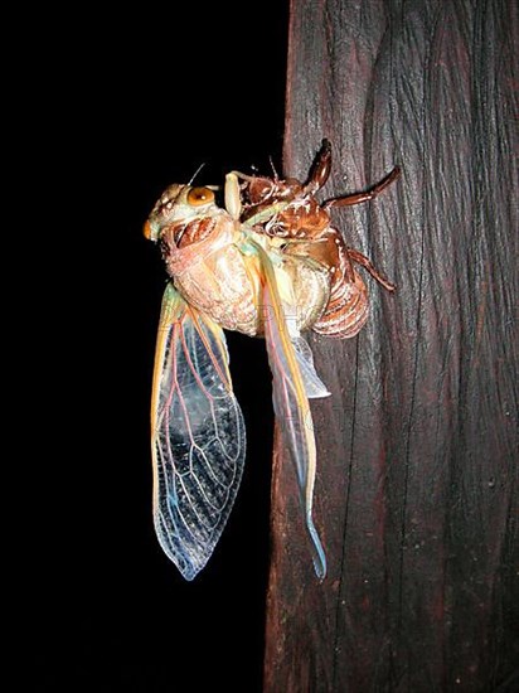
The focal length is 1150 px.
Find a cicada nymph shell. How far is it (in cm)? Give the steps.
Location: (318, 238)
Opposite edges: (277, 178), (363, 324)
Span in the image = sqrt((363 - 277)^2 + (324 - 178)^2) = 169 px
Physical span ≈ 2.3 cm
Depth = focal length * physical span / span in the image = 1150 * 2.3 / 169 = 15.7 cm
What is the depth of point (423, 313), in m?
0.16
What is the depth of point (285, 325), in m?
0.15
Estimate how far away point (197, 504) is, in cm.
17.4
